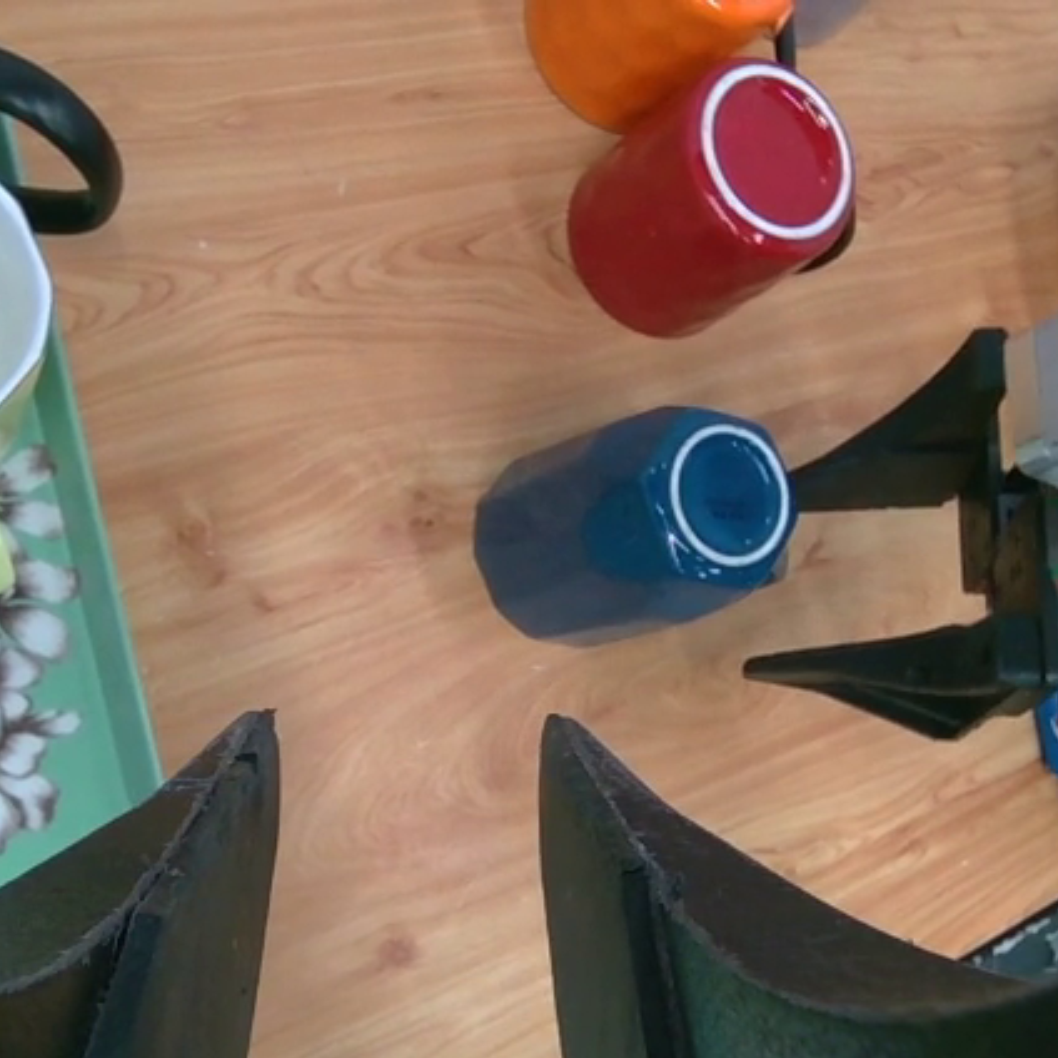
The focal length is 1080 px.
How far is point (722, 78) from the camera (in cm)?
40.2
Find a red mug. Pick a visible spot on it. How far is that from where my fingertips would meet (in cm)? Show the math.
Where the fingertips would meet: at (406, 736), depth ≈ 14.9 cm
Red mug: at (709, 210), depth ≈ 39.9 cm
Forward = object depth − fingertip depth = 39.9 − 14.9 = 25.0 cm
Right of the fingertips ≈ 11.0 cm
Down from the fingertips ≈ -16.5 cm
Distance = √(forward² + right² + down²) = √(25.0² + 11.0² + (-16.5)²) = 31.9 cm
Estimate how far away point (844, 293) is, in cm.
52.5
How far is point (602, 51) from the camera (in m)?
0.446
